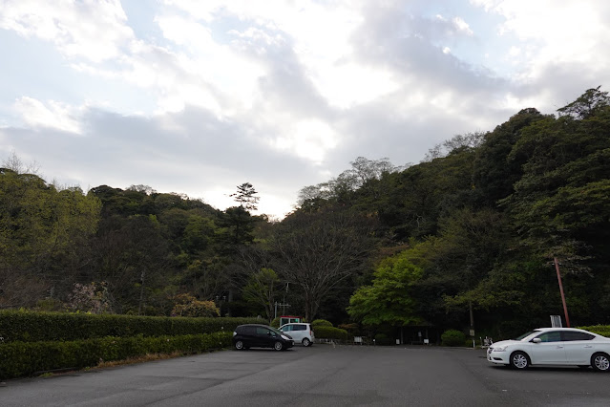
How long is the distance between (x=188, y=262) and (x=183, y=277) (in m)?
6.34

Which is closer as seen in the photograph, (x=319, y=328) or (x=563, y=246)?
(x=563, y=246)

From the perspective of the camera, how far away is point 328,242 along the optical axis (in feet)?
124

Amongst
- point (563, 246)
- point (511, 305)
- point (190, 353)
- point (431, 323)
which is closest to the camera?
point (190, 353)

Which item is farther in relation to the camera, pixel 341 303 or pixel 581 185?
pixel 341 303

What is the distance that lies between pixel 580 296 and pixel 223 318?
2480 centimetres

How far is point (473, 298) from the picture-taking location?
100 feet

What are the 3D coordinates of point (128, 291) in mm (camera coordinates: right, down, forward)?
(-14975, 7488, 33469)

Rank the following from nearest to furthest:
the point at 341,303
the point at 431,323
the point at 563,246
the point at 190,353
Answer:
the point at 190,353, the point at 563,246, the point at 431,323, the point at 341,303

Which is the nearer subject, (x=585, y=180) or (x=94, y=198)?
(x=585, y=180)

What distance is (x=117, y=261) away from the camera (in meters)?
32.9

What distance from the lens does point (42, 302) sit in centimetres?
2158

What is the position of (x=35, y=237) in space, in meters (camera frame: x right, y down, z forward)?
(-18.56, 2.34, 27.22)

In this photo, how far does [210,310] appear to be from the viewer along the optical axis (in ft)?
118

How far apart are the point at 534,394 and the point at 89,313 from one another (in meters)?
14.0

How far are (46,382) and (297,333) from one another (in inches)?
742

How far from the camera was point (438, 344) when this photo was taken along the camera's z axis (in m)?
37.7

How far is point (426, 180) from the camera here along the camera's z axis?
175 feet

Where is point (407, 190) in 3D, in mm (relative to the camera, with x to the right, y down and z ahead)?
(13983, -1764, 54031)

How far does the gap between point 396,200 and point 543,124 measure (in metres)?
22.5

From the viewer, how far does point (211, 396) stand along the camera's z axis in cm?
774

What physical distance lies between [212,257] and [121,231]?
1269cm

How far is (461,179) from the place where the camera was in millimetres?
49469
